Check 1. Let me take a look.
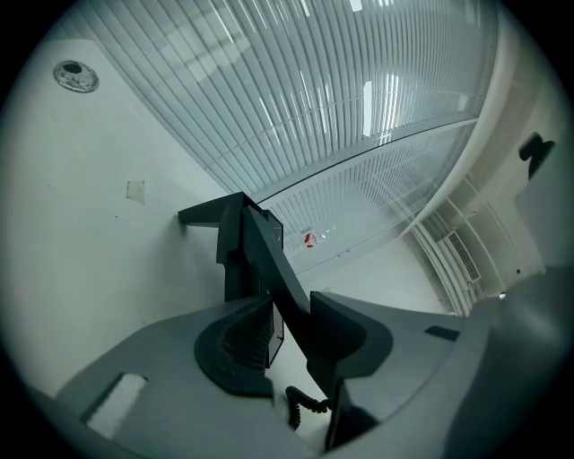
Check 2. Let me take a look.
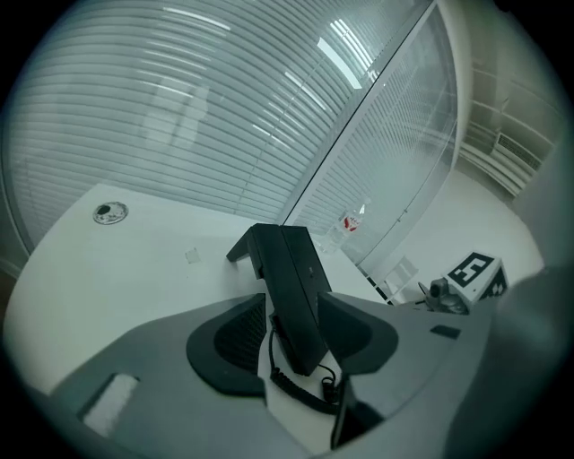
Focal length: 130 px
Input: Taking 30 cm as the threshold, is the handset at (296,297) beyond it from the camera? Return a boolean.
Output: False
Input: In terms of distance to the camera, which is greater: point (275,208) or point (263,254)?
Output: point (275,208)
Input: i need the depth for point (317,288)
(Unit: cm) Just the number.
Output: 18.3
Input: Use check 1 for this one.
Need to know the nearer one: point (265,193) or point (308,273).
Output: point (265,193)
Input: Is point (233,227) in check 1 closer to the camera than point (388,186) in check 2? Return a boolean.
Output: True
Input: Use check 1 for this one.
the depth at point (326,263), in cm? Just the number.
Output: 134.0
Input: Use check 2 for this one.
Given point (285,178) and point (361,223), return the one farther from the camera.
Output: point (361,223)
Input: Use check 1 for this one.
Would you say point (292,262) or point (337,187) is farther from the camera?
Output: point (292,262)
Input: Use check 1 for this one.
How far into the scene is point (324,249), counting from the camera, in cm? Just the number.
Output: 99.1
